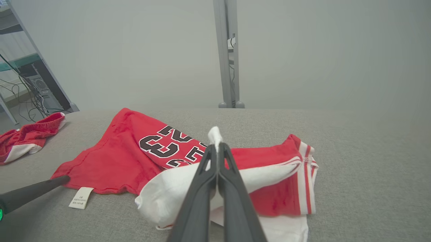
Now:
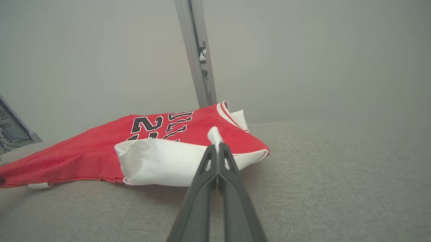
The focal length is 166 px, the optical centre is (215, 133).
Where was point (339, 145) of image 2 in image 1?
[339, 129]
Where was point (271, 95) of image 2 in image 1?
[289, 87]
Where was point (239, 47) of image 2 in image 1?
[265, 41]
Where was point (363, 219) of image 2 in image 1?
[343, 175]
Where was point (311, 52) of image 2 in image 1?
[332, 50]
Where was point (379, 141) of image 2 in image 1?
[373, 129]
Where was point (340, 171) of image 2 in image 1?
[334, 146]
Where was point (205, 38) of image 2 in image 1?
[235, 31]
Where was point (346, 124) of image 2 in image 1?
[350, 115]
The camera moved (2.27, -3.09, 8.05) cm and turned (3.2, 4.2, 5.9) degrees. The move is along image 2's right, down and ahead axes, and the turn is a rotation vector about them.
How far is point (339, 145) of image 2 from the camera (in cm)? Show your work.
Same point in image 1: (339, 129)
Lens distortion: small
Without the rotation = (339, 129) rotated by (-3.2, -4.2, -5.9) degrees = (320, 127)
Parallax in x = 320 - 339 = -19 px
Pixels from centre = 320 - 215 = 105 px
Depth = (focal length * move right - pixels from centre * move ahead) / parallax = (166 * 2.27 - 105 * 8.05) / (-19) = (376.82 - 845.25) / (-19) = -468.43 / (-19) = 24.7 cm
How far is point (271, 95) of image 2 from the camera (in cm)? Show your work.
Same point in image 1: (289, 87)
Lens distortion: small
Without the rotation = (289, 87) rotated by (-3.2, -4.2, -5.9) degrees = (270, 92)
Parallax in y = 92 - 95 = -3 px, too small to triangulate
Estimated depth: about 57.9 cm
